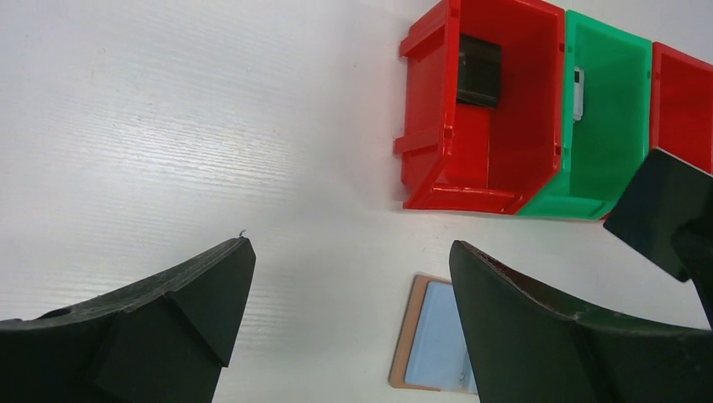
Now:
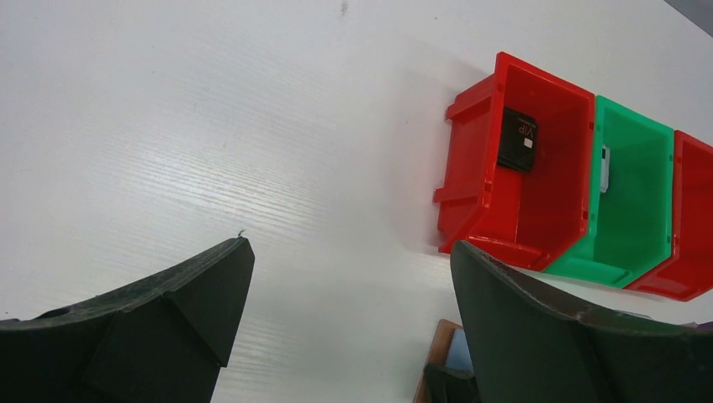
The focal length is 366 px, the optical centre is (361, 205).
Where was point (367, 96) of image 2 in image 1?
[305, 40]
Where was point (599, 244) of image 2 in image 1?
[574, 178]
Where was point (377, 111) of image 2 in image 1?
[318, 56]
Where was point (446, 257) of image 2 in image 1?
[414, 211]
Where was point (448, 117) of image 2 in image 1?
[402, 53]
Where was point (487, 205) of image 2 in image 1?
[449, 152]
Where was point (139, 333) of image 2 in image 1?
on the gripper
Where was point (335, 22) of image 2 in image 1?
out of view
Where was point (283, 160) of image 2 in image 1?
[215, 128]
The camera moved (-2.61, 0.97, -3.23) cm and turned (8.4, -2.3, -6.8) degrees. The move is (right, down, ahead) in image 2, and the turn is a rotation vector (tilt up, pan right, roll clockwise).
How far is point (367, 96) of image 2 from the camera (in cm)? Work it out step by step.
Same point in image 1: (305, 40)
Lens distortion: small
Without the rotation = (305, 40) rotated by (-8.4, 2.3, 6.8) degrees = (338, 97)
Disparity in x = 338 - 367 = -29 px
Pixels from centre = 338 - 361 = -23 px
Depth = (focal length * move right - pixels from centre * move ahead) / disparity = (366 * (-2.61) - (-23) * (-3.23)) / (-29) = (-955.26 - 74.29) / (-29) = -1029.55 / (-29) = 35.5 cm
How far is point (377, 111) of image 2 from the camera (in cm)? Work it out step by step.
Same point in image 1: (318, 56)
Lens distortion: small
Without the rotation = (318, 56) rotated by (-8.4, 2.3, 6.8) degrees = (348, 113)
Disparity in x = 348 - 377 = -29 px
Pixels from centre = 348 - 361 = -13 px
Depth = (focal length * move right - pixels from centre * move ahead) / disparity = (366 * (-2.61) - (-13) * (-3.23)) / (-29) = (-955.26 - 41.99) / (-29) = -997.25 / (-29) = 34.4 cm
